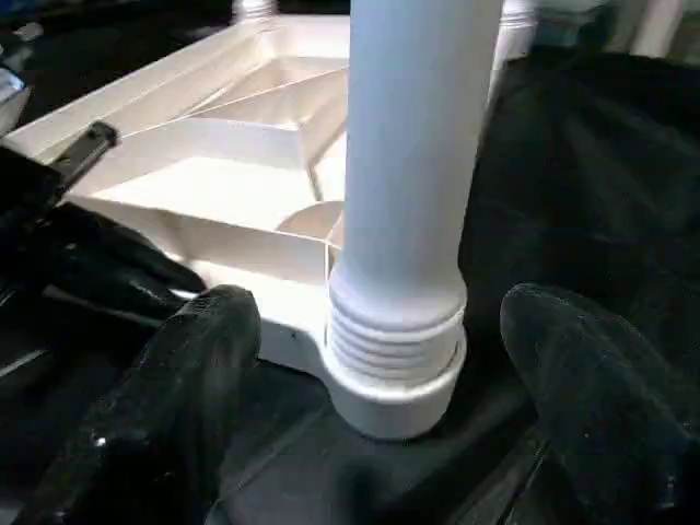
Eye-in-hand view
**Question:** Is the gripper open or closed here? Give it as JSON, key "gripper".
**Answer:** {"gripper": "open"}

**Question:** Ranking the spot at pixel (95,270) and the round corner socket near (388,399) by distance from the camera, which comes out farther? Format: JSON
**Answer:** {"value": "spot at pixel (95,270)"}

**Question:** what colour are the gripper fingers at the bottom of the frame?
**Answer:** The gripper fingers are black.

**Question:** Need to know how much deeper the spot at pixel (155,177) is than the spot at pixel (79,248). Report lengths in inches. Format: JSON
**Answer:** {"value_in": 5.3}

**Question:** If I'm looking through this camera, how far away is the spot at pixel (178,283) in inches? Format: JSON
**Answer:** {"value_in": 8.8}

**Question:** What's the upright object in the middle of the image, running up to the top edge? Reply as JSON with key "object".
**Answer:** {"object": "round post"}

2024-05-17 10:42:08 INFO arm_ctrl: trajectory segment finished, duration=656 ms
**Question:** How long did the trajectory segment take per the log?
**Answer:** The trajectory segment took 656 ms.

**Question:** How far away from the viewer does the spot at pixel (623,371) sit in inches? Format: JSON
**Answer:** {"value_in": 2.5}

